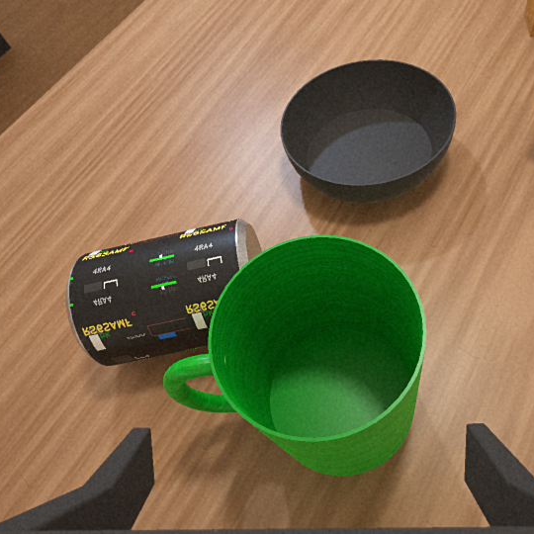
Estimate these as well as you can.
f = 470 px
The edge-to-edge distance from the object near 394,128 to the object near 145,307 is 5.7 centimeters.
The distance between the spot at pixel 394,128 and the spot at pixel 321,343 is 19.3 centimeters.
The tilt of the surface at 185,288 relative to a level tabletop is 29°.
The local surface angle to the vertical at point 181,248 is 80°.
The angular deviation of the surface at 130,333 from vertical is 31°.
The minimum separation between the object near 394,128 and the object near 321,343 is 8.8 centimeters.
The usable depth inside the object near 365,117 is 3.7 centimeters.
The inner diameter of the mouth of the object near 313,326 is 8.7 centimeters.
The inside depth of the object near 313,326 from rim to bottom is 10.8 centimeters.
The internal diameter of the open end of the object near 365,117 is 12.5 centimeters.
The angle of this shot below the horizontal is 57°.
